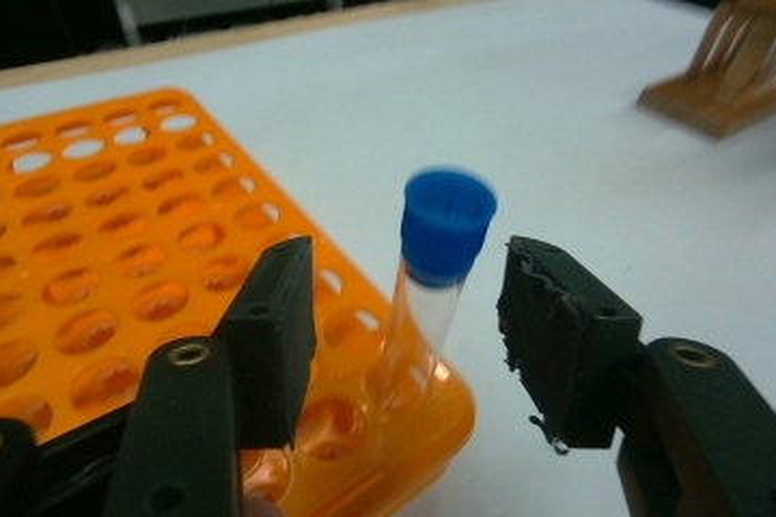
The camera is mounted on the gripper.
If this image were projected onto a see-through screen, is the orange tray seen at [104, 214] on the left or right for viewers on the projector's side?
Left
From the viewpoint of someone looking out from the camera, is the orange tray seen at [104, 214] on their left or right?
Left
